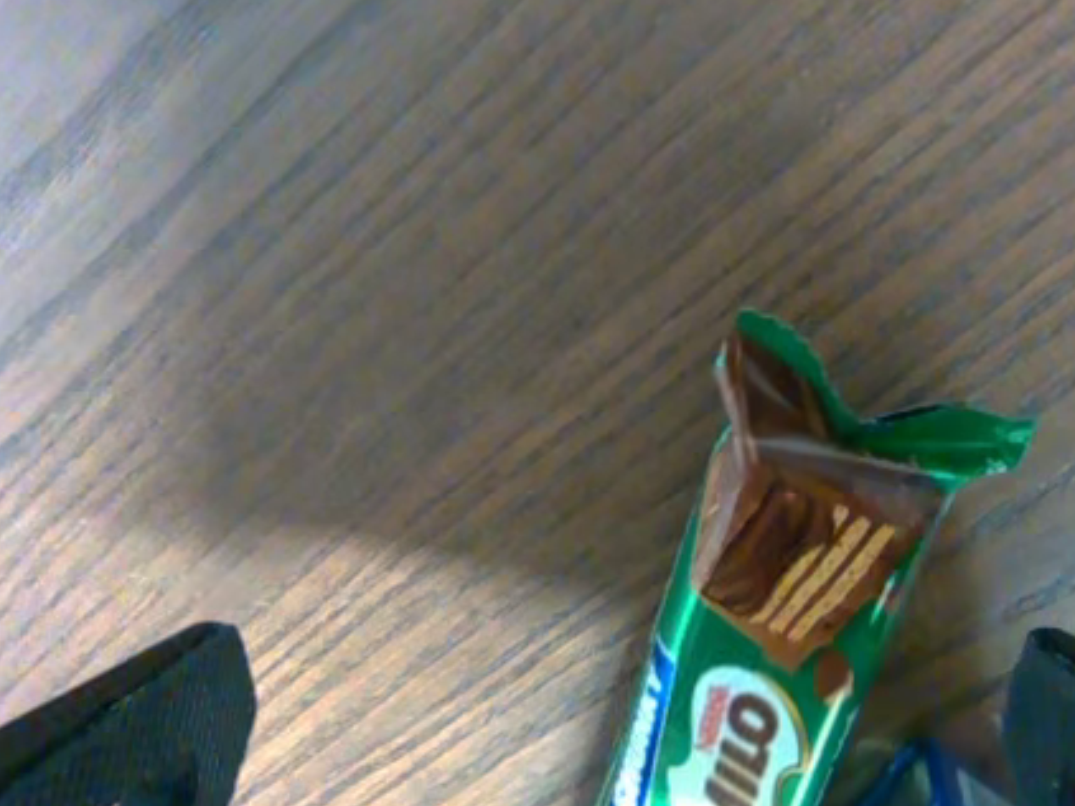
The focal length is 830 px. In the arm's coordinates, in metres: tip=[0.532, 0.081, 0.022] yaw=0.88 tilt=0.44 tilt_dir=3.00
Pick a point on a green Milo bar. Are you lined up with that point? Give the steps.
Green Milo bar: pixel (781, 593)
Going straight down, the gripper lands at: (642, 620)
Offset right in the picture: about 0.018 m
Offset up in the picture: about 0.008 m
Picture right, in the arm's axes = (cos(yaw), sin(yaw)) = (cos(0.88), sin(0.88)) = (0.637, 0.771)
Picture up, in the arm's axes = (-sin(yaw), cos(yaw)) = (-0.771, 0.637)
Move = offset right * picture right + offset up * picture up = 0.018 * (0.637, 0.771) + 0.008 * (-0.771, 0.637) = (0.005, 0.019) m
New position = tip + move = (0.532, 0.081) + (0.005, 0.019) = (0.537, 0.100) m
Length of the move = sqrt(0.005^2 + 0.019^2) = 0.01965 m
Lined up (within 0.02 m)? 0.01965 < 0.02, so yes
